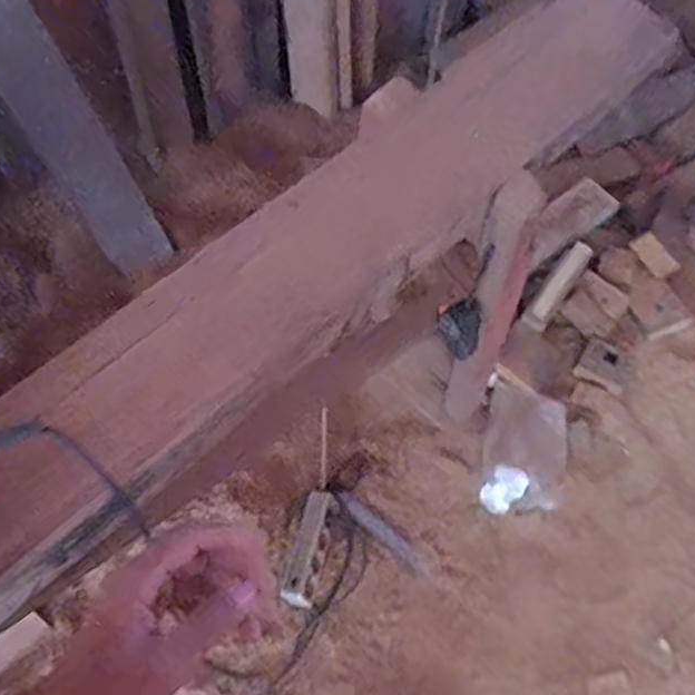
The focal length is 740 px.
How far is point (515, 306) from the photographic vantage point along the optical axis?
1.499 metres

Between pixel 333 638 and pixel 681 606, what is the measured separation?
644 mm

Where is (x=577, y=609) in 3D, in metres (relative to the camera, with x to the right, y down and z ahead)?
(0.417, 0.476, 1.344)

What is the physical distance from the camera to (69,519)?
61.7 cm

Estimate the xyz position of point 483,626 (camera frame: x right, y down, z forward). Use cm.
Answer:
(24.6, 50.3, 133.4)

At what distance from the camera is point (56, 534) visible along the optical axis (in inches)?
24.12

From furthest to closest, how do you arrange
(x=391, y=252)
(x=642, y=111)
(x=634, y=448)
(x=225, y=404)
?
1. (x=642, y=111)
2. (x=634, y=448)
3. (x=391, y=252)
4. (x=225, y=404)

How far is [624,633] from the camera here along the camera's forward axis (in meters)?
1.333

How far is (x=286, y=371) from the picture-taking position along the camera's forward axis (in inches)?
28.83

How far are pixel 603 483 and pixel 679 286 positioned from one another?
0.456 meters

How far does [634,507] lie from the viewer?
56.98 inches

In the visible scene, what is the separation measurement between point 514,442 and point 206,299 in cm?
86.2

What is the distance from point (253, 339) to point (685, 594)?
3.541 feet

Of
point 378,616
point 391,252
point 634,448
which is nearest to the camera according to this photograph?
point 391,252

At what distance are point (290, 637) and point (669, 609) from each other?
2.284ft

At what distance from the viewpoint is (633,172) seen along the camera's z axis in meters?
1.726

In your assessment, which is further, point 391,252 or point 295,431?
point 295,431

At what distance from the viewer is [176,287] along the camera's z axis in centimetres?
74.1

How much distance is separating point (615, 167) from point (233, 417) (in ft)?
4.371

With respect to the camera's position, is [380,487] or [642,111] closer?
[380,487]

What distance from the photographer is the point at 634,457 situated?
1484 millimetres

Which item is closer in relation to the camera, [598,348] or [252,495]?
[252,495]

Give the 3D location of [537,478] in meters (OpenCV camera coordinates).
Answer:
(0.364, 0.251, 1.419)
